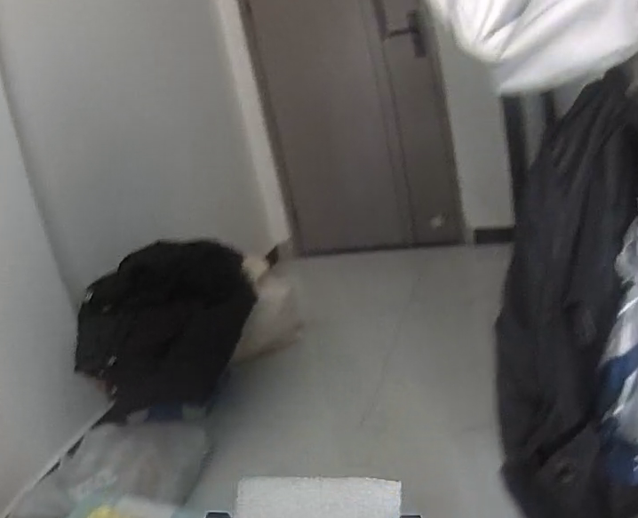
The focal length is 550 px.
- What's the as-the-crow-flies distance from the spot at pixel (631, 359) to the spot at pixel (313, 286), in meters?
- 1.981 m
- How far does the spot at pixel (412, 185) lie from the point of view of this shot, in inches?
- 99.0 in
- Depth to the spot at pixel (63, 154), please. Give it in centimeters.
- 144.9 cm
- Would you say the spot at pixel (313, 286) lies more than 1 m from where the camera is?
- yes
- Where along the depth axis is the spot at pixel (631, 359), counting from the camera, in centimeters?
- 36.0 cm
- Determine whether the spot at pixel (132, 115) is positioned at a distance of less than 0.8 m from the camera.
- no
